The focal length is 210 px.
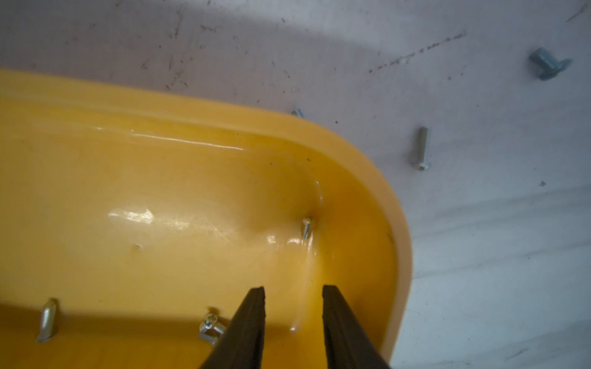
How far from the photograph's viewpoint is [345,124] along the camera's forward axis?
0.390 ft

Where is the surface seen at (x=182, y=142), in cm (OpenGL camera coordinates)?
(-6.0, 2.0, -11.4)

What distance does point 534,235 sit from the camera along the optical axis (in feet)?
0.482

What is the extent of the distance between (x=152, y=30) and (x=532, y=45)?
20.3 cm

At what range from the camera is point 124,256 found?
129 mm

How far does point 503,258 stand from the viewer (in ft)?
0.492

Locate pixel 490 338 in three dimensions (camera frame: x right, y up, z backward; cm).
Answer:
(16.2, -11.9, -16.9)

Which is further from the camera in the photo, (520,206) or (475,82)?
(520,206)

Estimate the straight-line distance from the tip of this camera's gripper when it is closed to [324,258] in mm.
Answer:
42

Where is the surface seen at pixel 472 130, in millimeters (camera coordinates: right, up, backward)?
(109, 29, -125)

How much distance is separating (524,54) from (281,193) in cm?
15.5

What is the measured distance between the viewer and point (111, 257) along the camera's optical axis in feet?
0.421

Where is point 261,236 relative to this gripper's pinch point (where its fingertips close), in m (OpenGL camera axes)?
(-0.020, 0.018, -0.036)

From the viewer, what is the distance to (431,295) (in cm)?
15.4

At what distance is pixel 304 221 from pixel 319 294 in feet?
0.156

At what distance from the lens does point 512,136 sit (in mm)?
127

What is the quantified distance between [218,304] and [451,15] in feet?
0.692

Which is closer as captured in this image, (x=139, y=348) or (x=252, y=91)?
(x=252, y=91)

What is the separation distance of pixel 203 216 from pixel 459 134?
0.529ft

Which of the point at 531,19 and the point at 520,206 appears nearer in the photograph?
the point at 531,19

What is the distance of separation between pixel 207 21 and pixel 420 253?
18.2cm

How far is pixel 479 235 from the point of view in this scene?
5.65 inches

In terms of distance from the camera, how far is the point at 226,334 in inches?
2.63

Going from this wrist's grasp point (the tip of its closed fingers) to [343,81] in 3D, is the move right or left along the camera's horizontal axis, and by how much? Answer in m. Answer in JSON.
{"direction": "right", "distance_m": 0.027}

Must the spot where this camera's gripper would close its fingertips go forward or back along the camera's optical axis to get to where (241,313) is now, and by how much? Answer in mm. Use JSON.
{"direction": "back", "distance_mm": 19}
